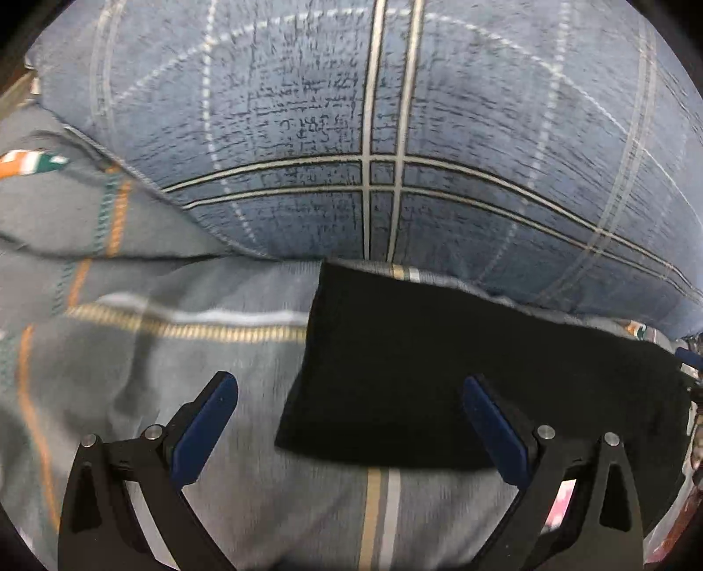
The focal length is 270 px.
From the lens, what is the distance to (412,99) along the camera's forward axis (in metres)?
0.092

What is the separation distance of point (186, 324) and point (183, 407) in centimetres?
7.1

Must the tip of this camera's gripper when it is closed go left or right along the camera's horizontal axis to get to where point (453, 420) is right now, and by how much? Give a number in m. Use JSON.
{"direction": "right", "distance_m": 0.054}

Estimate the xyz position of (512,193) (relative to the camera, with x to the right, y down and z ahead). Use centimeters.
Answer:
(8.7, -5.4, 11.8)

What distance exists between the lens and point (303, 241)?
160mm

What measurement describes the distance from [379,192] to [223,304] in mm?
109

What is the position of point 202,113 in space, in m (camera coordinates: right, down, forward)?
(-0.071, -0.087, 0.094)

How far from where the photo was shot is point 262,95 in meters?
0.091

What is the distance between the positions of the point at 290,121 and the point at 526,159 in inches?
4.63

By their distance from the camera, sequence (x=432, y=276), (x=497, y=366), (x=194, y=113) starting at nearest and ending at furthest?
(x=194, y=113), (x=497, y=366), (x=432, y=276)

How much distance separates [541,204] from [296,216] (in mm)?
141

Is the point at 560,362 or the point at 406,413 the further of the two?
the point at 560,362

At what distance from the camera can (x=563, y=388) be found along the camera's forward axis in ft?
0.446

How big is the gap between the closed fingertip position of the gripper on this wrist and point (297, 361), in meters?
0.029

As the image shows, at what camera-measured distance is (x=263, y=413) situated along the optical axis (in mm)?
122

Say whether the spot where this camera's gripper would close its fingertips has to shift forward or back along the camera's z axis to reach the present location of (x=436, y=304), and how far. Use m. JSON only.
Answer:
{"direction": "forward", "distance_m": 0.024}

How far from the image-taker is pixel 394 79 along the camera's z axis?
0.283ft

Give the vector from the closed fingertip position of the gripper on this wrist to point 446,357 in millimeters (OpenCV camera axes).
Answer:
(53, -1, 7)

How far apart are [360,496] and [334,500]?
13 mm

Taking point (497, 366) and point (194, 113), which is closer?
point (194, 113)

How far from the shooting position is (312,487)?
0.107m

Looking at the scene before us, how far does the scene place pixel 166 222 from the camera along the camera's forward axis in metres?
0.129

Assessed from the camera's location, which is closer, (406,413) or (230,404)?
(230,404)

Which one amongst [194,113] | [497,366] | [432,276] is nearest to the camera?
[194,113]

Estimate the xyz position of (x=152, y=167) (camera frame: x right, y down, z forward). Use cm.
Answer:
(-11.3, -7.3, 11.1)

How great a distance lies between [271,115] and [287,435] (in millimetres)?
149

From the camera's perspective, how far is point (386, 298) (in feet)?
0.502
